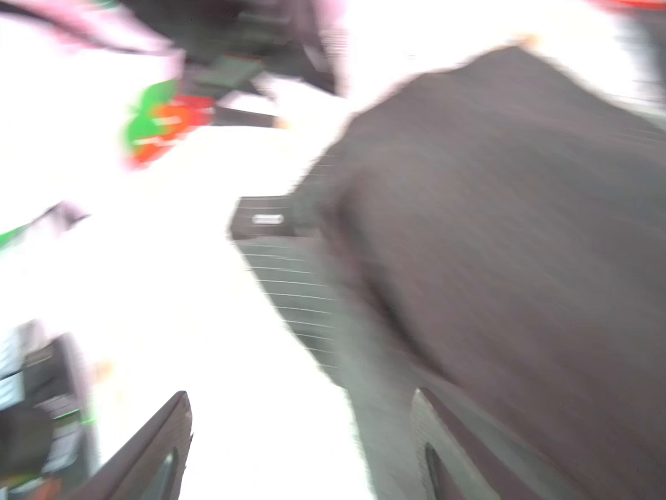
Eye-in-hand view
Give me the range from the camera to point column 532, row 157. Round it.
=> ~12 inches
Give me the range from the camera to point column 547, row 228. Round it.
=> ~11 inches
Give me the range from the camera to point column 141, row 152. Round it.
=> ~17 inches
